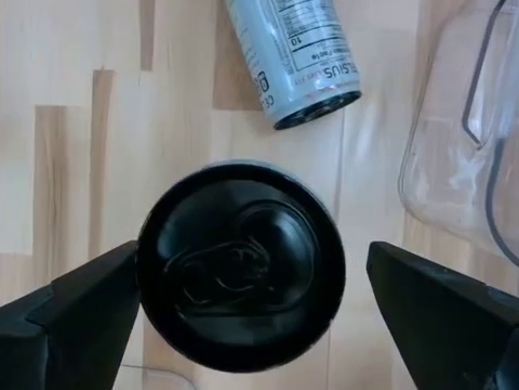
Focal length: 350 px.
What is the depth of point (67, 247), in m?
0.258
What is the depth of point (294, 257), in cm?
9.0
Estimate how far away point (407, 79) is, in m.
0.231
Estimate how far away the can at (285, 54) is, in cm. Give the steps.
Actual size ≈ 5.5 cm
Opposite edges: (248, 68), (343, 33)
Size in pixels = sqrt((343 - 248)^2 + (68 - 33)^2) = 101 px
Distance from the camera = focal length * actual size / size in pixels = 350 * 5.5 / 101 = 19.1 cm
